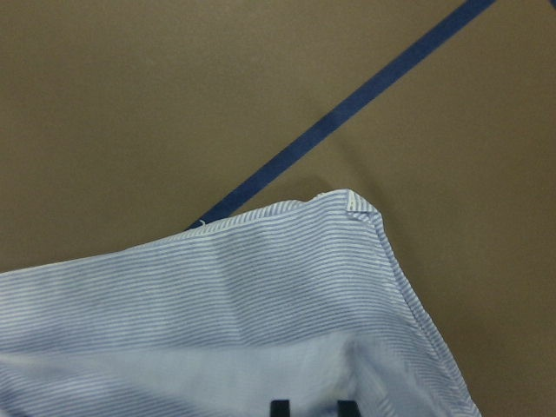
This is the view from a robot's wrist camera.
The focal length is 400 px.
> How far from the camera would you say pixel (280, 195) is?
~9.0 inches.
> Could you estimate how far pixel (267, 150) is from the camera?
~8.9 inches.
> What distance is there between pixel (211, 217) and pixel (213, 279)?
~1.4 inches.
